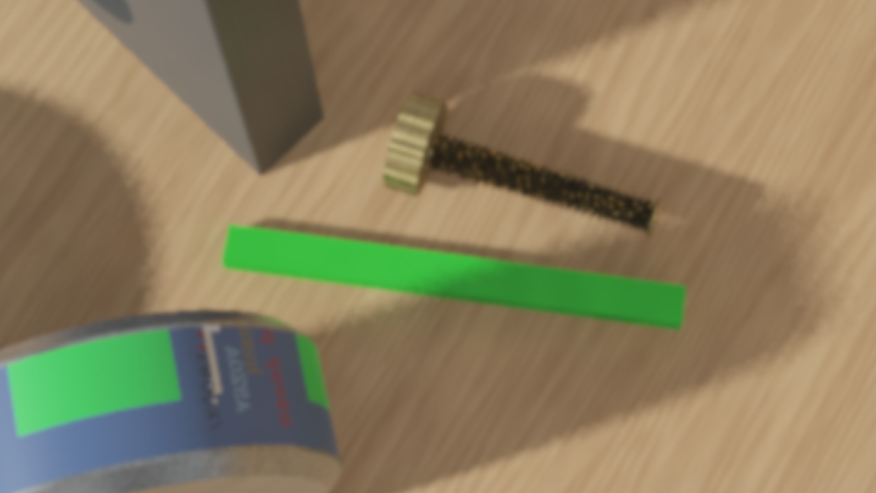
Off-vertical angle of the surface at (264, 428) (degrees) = 45 deg
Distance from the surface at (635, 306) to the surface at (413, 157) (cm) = 6.3 centimeters
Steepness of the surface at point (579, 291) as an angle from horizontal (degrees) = 0 deg
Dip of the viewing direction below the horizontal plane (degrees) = 73 deg
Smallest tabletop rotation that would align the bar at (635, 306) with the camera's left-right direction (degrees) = 8 deg
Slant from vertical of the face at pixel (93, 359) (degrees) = 90 deg
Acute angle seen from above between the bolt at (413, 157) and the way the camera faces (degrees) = 67 deg
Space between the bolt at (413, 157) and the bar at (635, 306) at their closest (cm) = 1.0 centimeters
